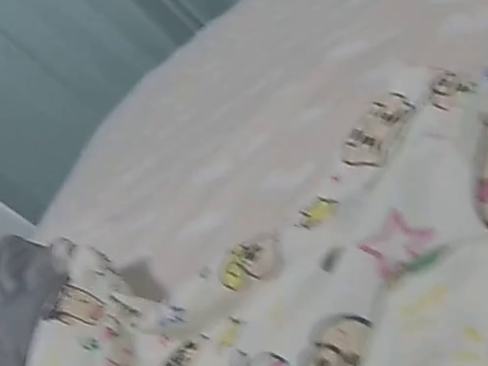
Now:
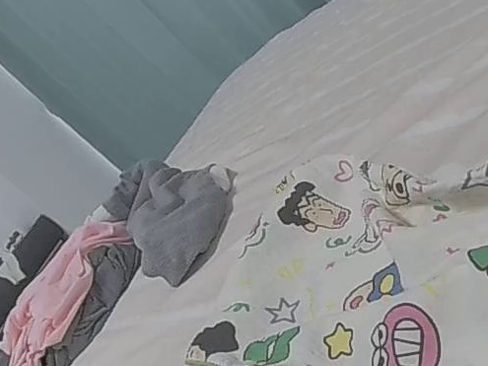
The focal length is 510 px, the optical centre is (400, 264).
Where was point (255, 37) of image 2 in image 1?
[133, 75]
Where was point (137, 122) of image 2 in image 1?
[31, 166]
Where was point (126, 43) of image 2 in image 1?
[8, 90]
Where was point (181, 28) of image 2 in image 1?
[59, 70]
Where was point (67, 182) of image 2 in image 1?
out of view
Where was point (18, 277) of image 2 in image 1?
out of view
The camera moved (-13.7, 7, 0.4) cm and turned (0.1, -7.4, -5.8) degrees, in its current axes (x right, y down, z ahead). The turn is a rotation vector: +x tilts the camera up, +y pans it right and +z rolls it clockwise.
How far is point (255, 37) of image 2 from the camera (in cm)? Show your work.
Match in image 1: (133, 75)
Lens distortion: too large to triangulate
Depth by eye ≈ 173.3 cm
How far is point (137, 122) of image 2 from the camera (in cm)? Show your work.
Match in image 1: (31, 166)
Lens distortion: too large to triangulate
Depth by eye ≈ 221.1 cm
